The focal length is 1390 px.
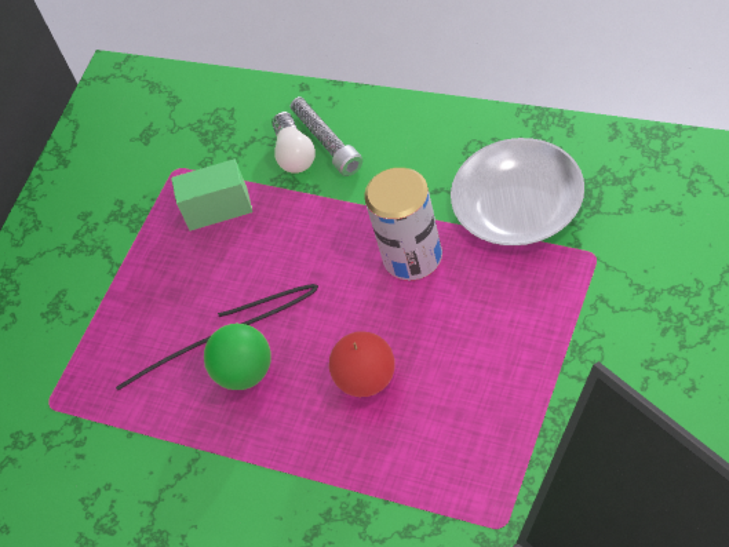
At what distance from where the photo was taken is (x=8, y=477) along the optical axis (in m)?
1.464

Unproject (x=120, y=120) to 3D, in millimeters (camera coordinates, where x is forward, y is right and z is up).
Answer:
(1720, -297, 186)

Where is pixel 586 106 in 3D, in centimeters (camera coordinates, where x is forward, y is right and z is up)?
(273.0, 43.7, 32.9)

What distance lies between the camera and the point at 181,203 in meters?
1.561

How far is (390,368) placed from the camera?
140.9cm

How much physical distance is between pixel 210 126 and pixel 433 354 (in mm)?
437

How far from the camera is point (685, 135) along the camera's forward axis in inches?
61.26

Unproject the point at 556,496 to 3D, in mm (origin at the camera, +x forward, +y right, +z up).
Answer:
(1257, 175, -204)

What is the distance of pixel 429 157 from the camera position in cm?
160.3

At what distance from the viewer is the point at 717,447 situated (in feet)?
4.391

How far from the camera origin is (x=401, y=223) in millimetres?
1421

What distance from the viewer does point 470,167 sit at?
1555 mm

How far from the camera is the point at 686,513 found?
115.3 centimetres
